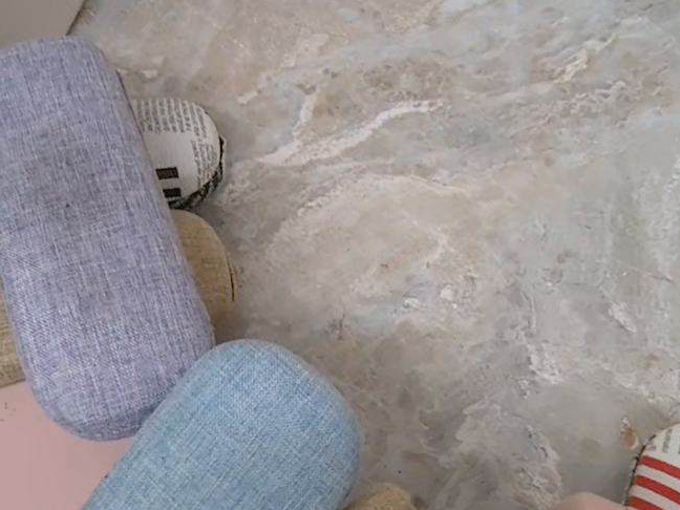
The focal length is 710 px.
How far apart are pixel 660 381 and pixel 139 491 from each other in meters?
0.207

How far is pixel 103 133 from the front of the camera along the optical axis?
0.891 feet

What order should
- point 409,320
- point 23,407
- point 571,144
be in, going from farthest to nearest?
point 571,144 > point 409,320 > point 23,407

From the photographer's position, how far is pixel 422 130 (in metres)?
0.361

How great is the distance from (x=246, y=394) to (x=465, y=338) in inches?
4.81

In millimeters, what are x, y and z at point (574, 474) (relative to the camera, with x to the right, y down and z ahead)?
(92, 80, 263)

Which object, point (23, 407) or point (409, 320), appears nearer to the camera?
point (23, 407)

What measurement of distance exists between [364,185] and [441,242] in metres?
0.047

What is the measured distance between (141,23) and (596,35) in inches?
9.54

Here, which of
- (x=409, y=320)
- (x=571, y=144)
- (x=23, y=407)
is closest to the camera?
(x=23, y=407)

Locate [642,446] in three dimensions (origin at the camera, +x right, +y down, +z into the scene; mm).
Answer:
(113, 66, 250)

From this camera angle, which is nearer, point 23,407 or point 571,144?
point 23,407

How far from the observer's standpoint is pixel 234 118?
37.4cm

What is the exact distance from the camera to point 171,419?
0.679 feet

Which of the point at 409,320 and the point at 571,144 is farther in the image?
the point at 571,144

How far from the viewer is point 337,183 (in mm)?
348

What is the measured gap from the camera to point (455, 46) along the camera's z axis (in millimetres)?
390

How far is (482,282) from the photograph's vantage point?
1.024ft

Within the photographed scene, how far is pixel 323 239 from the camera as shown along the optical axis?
1.084 ft

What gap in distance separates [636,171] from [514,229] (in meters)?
0.066

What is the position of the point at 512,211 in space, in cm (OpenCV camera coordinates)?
(8.0, -1.6, 33.1)

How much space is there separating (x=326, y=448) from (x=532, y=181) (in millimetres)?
185

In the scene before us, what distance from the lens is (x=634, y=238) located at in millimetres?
319
